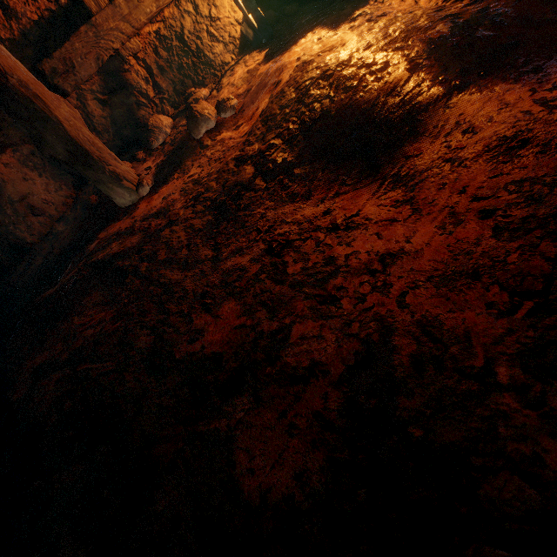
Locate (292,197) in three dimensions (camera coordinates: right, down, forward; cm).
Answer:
(9, -53, 181)

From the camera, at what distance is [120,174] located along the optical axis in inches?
102

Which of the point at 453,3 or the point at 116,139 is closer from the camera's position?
the point at 453,3

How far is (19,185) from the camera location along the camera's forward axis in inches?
114

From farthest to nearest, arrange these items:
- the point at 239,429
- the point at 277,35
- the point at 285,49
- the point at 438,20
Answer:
the point at 277,35, the point at 285,49, the point at 438,20, the point at 239,429

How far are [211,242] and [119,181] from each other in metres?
1.38

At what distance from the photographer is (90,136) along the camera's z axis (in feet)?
7.80

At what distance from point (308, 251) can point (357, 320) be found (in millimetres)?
511

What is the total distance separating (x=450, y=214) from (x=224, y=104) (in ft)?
8.23

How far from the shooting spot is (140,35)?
302cm

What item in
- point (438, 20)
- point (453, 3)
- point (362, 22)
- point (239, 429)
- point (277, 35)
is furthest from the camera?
point (277, 35)

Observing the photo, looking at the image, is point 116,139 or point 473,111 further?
point 116,139

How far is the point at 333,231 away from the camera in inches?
59.8

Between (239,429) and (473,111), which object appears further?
(473,111)

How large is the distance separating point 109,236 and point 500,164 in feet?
9.06

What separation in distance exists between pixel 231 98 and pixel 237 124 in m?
0.34

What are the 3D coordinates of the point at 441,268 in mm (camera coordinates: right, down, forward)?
(684, -42, 1168)

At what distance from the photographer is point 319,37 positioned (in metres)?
2.39

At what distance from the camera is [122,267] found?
78.5 inches

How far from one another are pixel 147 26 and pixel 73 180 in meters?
1.89

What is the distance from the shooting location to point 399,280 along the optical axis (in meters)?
1.20

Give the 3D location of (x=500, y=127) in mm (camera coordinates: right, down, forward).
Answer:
(1045, -710, 1309)

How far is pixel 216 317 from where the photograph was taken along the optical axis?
1.47 meters
